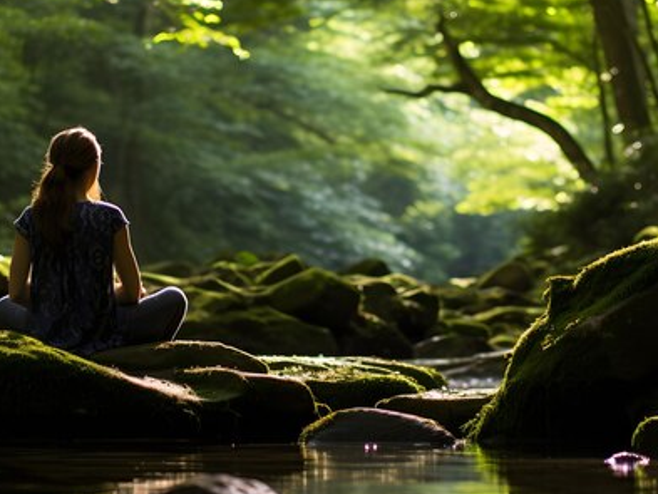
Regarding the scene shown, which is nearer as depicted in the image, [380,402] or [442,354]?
[380,402]

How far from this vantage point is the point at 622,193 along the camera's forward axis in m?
39.9

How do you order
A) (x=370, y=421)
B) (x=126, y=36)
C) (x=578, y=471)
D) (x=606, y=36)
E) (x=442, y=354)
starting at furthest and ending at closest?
(x=126, y=36) → (x=606, y=36) → (x=442, y=354) → (x=370, y=421) → (x=578, y=471)

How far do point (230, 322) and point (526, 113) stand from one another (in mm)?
26664

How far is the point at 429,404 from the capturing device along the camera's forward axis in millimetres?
13736

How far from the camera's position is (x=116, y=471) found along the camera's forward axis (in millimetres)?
9565

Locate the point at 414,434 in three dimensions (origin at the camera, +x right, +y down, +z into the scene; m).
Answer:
(0.40, 0.88, 12.46)

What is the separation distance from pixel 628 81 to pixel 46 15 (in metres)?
12.0

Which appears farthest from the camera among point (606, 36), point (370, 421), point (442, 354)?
point (606, 36)

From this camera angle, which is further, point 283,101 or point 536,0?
point 283,101

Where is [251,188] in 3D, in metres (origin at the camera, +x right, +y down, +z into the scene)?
(-1.84, -1.40, 63.25)

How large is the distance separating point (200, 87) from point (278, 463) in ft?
164

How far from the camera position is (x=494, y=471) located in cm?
1005

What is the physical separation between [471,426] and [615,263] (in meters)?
1.10

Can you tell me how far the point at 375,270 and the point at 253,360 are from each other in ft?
76.0

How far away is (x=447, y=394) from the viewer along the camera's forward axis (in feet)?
47.6

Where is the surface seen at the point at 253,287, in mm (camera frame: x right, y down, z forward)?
(-789, 421, 27731)

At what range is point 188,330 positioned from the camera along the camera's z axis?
77.6ft

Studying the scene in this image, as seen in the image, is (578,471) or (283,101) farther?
(283,101)

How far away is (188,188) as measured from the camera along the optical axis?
200 ft

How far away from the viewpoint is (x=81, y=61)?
58137 millimetres

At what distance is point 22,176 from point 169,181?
952cm

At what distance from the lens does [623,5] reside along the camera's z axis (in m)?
45.1
